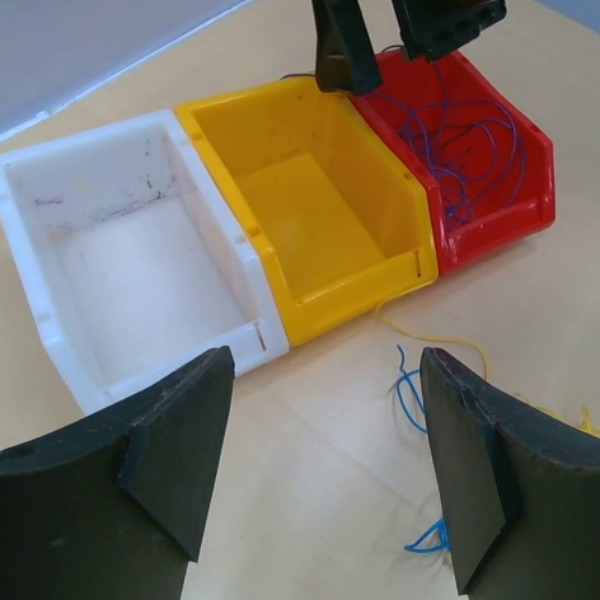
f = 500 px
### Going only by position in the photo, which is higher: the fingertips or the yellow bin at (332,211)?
The yellow bin at (332,211).

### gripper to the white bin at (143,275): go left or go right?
Left.

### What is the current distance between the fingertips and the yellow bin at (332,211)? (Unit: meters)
0.276 m.

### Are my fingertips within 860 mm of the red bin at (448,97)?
Yes.

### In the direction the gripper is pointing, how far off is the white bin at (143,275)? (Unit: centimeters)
16.2 cm.

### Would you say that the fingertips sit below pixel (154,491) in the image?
No.

